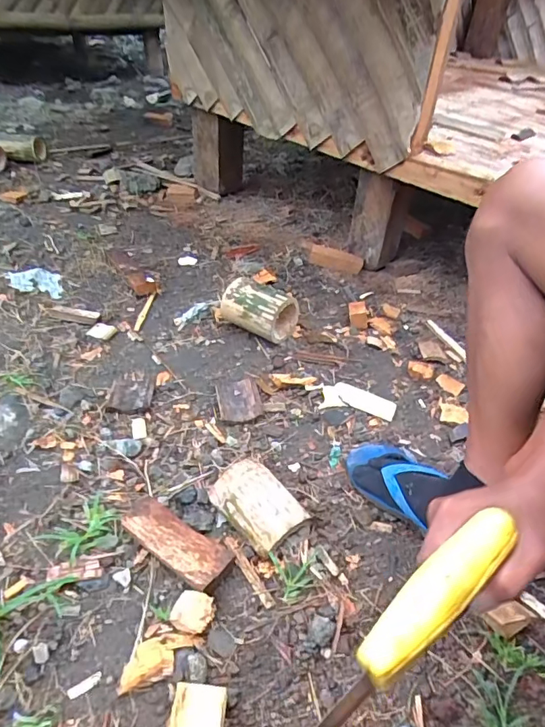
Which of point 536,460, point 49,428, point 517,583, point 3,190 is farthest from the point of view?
point 3,190

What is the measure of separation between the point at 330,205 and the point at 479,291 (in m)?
1.190

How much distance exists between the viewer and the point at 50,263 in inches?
47.47

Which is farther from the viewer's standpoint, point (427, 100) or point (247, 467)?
point (427, 100)

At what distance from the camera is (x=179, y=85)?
1354 mm

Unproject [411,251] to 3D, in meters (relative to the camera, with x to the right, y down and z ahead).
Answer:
(0.397, -0.320, 1.384)

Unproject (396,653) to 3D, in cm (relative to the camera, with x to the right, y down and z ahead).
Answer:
(7.6, 17.9, 30.0)

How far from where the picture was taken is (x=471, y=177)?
97.5cm

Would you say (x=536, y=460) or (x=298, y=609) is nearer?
(x=536, y=460)

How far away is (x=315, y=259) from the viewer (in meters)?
1.302

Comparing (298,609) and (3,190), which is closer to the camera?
(298,609)

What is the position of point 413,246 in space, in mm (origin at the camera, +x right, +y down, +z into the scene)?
(412, -341, 1416)

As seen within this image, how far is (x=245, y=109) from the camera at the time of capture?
51.64 inches

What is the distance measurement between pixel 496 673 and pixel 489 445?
24.6cm

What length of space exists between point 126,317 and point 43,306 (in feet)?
0.585

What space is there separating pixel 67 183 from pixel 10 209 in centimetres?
26.8

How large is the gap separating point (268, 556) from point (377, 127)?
891 mm

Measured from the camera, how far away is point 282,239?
4.626 feet

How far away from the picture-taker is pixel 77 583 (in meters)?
0.580

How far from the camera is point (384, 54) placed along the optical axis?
36.56 inches

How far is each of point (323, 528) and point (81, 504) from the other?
0.334m

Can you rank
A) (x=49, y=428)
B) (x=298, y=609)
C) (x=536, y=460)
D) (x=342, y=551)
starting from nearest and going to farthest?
1. (x=536, y=460)
2. (x=298, y=609)
3. (x=342, y=551)
4. (x=49, y=428)

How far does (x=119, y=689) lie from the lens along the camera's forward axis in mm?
500
